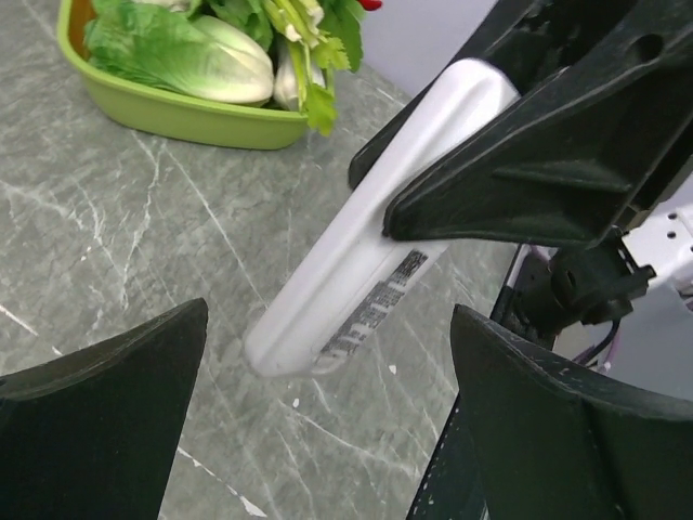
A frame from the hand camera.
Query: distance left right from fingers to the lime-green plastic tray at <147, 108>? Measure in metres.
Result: Left by 0.192 m
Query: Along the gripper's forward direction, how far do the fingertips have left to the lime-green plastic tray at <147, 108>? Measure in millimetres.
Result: About 296 mm
